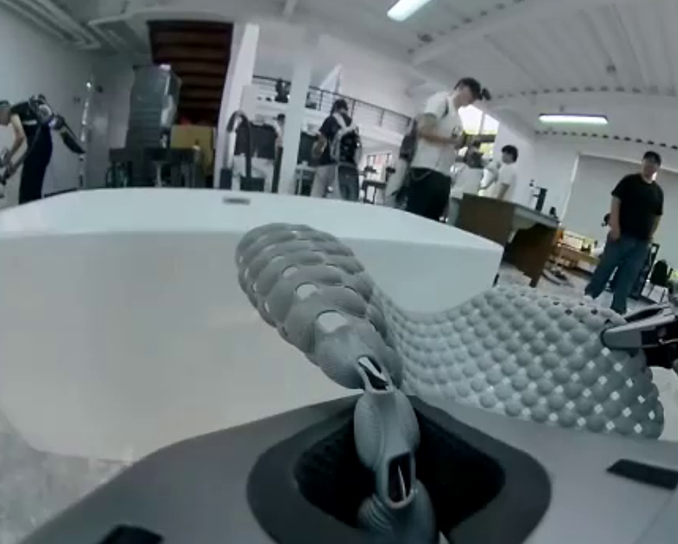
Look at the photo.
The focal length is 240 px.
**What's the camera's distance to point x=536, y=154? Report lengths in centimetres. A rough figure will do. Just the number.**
387

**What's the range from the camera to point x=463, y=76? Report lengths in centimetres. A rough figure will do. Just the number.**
294

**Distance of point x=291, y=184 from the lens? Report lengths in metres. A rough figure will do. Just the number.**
3.02

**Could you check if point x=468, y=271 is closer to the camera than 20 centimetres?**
No

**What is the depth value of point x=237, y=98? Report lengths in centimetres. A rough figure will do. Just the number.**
317

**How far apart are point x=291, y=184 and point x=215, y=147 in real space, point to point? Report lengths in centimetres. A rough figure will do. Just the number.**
112

